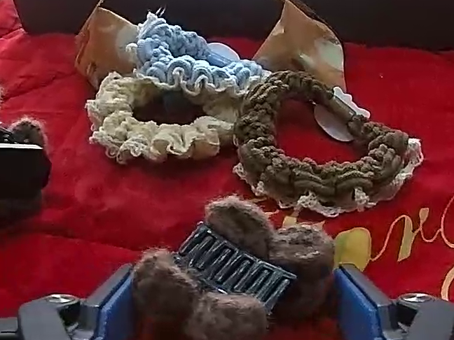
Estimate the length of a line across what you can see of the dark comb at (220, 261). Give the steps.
Real size ~ 3.1 cm
Edges: (184, 241), (283, 298)
Size in the image = sqrt((283 - 184)**2 + (298 - 241)**2) = 114 px
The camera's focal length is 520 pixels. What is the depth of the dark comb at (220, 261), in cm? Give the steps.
Depth = focal length * real size / size in the image = 520 * 3.1 / 114 = 14.1 cm
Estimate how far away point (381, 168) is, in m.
0.188
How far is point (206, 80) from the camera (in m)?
0.210
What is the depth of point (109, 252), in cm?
18.1
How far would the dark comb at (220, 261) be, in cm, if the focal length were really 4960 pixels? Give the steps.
Depth = focal length * real size / size in the image = 4960 * 3.1 / 114 = 134.9 cm
